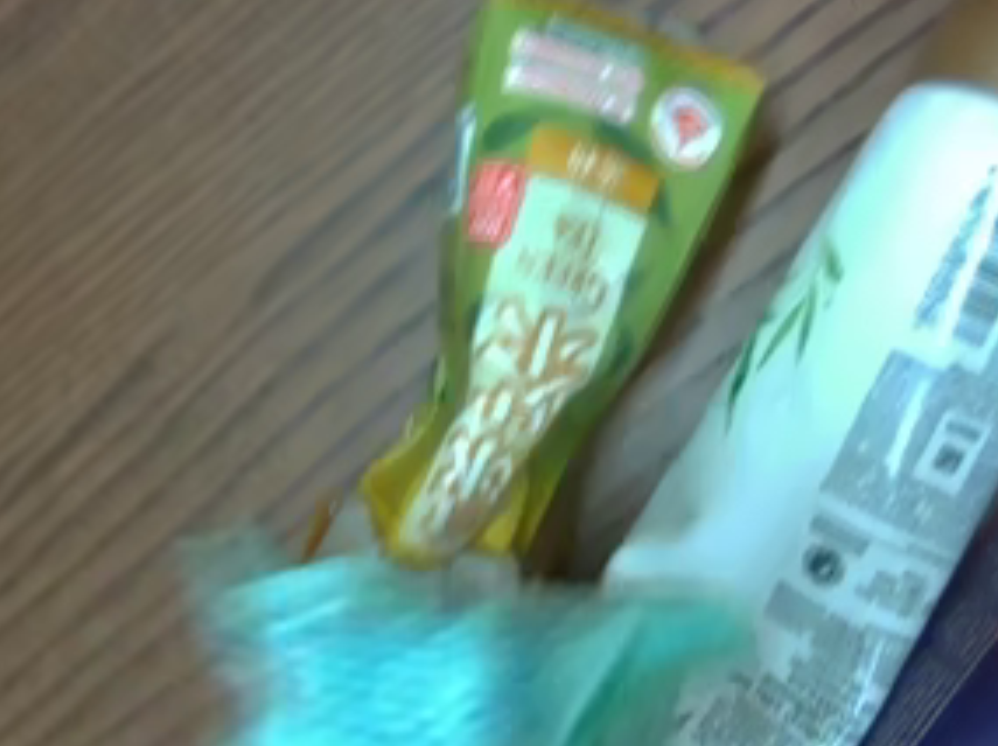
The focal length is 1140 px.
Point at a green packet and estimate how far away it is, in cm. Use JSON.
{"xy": [607, 110], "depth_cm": 20.1}
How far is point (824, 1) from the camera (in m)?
0.237
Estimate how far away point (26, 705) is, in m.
0.306
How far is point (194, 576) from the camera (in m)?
0.289
